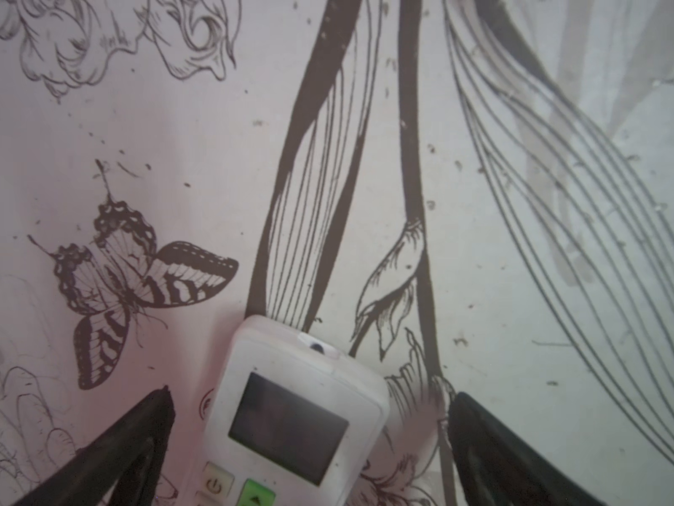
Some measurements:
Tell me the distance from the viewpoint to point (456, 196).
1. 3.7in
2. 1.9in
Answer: 1
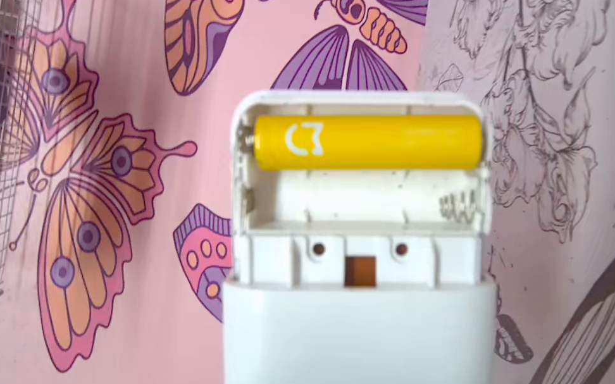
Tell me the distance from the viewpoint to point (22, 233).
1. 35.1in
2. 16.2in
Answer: 2
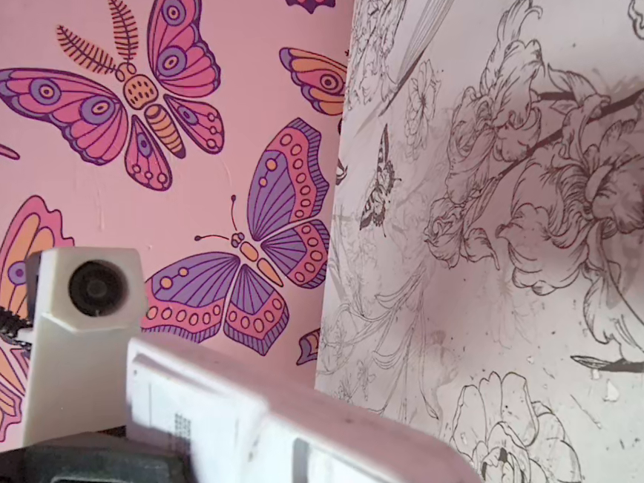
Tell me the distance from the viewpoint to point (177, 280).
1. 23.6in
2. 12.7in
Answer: 1
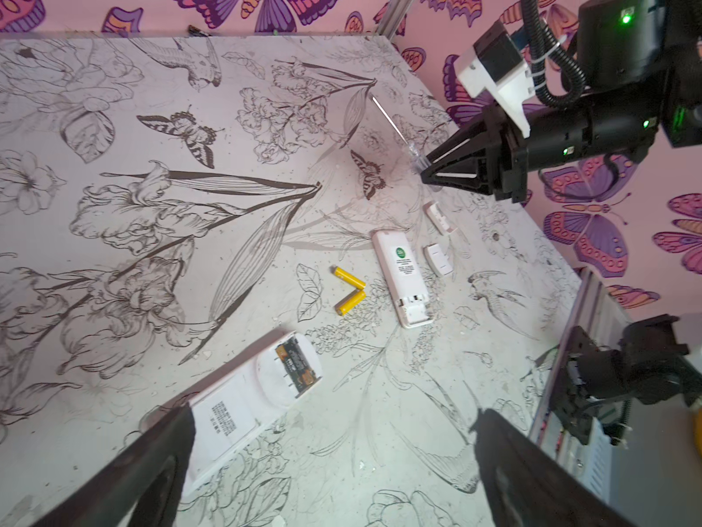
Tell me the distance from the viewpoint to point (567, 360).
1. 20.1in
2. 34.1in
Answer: 1
